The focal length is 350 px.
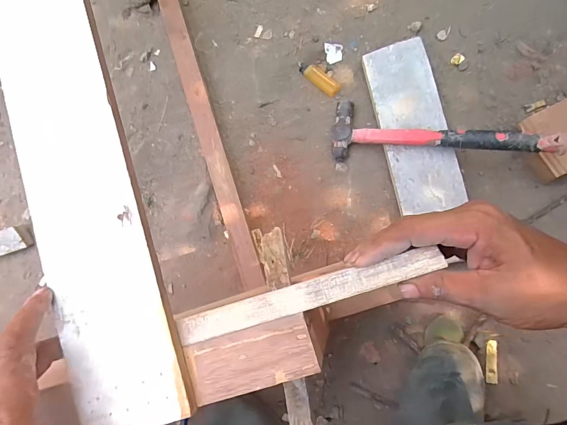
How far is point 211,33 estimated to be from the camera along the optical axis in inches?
24.49

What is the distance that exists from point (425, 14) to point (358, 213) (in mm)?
341

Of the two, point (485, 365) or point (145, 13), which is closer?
point (485, 365)

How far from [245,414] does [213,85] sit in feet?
1.725

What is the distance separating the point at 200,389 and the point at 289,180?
0.370 meters

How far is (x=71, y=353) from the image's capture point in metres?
0.274

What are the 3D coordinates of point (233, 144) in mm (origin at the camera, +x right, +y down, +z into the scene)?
(-85, -117, 598)

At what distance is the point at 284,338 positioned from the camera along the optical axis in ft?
0.861

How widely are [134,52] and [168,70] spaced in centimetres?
8.0

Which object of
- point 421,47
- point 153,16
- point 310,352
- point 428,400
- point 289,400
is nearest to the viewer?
point 310,352

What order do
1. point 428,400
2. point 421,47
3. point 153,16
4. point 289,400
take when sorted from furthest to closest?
point 153,16 > point 421,47 > point 428,400 > point 289,400

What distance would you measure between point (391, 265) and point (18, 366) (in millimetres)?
260

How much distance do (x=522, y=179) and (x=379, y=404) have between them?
1.331 ft

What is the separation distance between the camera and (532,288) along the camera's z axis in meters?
0.206

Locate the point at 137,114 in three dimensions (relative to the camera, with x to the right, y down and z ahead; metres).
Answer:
(-0.255, -0.171, 0.616)

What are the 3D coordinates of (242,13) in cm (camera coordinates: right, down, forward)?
(-7.1, -35.0, 61.5)

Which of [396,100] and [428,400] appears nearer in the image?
[428,400]

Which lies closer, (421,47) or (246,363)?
(246,363)

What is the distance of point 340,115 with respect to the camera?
0.554 meters

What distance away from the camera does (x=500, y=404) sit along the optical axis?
49.9 cm

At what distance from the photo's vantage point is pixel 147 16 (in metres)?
0.636

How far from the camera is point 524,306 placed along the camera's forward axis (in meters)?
0.210

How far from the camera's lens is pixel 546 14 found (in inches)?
21.14
